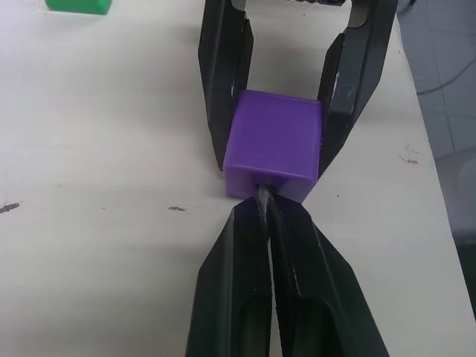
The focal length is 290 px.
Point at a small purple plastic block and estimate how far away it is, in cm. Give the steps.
Location: (273, 148)
Endpoints: (229, 143), (319, 151)
Size in pixels = sqrt((319 - 229)^2 + (151 - 143)^2) = 90 px
Physical size ≈ 2.9 cm
Distance from the camera = focal length * physical size / size in pixels = 290 * 2.9 / 90 = 9.3 cm
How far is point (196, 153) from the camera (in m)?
0.120
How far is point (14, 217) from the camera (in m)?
0.109
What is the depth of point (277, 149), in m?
0.094
